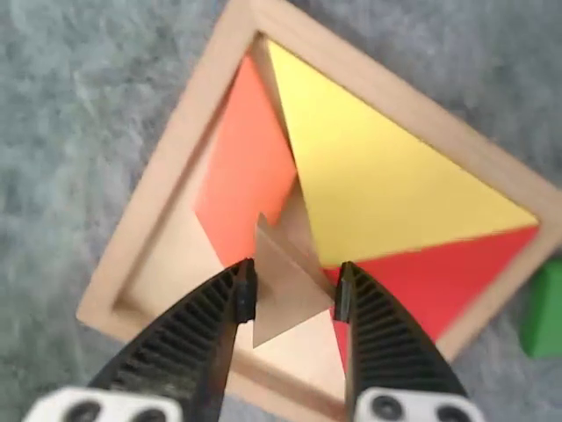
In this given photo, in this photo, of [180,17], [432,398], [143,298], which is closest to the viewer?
[432,398]

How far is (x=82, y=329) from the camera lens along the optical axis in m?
0.150

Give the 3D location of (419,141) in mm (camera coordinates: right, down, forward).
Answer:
(38, -21, 118)

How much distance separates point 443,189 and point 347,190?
0.030 m

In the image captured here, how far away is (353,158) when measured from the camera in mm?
120

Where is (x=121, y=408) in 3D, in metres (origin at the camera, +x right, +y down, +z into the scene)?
(-0.030, 0.035, 0.070)

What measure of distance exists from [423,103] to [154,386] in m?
0.099

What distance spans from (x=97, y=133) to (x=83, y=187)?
0.019 meters

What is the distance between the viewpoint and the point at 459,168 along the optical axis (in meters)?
0.120

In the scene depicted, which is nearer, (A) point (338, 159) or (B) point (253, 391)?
(A) point (338, 159)

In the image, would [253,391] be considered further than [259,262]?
Yes

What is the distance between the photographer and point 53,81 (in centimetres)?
12.1

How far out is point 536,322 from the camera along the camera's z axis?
0.139 metres

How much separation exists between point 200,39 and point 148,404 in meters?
0.097

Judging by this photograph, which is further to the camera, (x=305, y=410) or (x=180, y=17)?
(x=305, y=410)

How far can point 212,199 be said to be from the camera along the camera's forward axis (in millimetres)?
130

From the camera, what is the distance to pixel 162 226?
0.134 m

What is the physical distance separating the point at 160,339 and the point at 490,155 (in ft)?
0.343

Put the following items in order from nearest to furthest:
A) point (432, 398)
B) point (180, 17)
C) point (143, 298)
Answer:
point (432, 398) < point (180, 17) < point (143, 298)

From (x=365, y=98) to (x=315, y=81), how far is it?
0.051 ft

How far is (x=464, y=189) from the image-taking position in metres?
0.122

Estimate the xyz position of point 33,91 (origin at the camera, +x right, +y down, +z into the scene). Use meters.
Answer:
(-0.079, -0.037, 0.122)

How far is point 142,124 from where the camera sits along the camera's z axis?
0.409 ft
